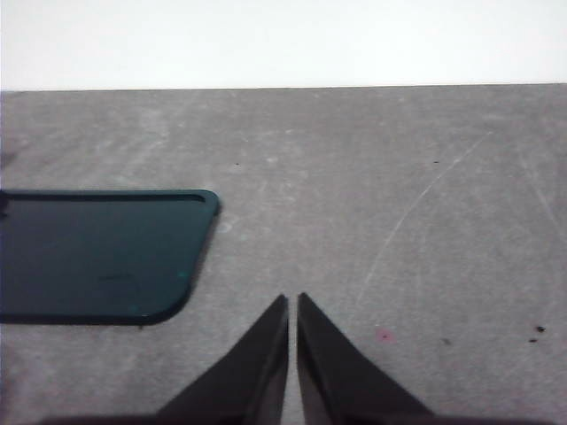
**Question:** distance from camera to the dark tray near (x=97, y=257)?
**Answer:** approx. 0.321 metres

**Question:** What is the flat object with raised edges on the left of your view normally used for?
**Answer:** Holding or carrying items.

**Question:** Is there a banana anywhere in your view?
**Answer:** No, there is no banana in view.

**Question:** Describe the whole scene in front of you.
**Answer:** A worn grey surface with scratches and a few small spots fills most of the view, with a plain white area beyond its far edge. A dark green tray with rounded corners sits on the left, partly cut off by the edge of the photo. The dark tips of the gripper reach in from the bottom.

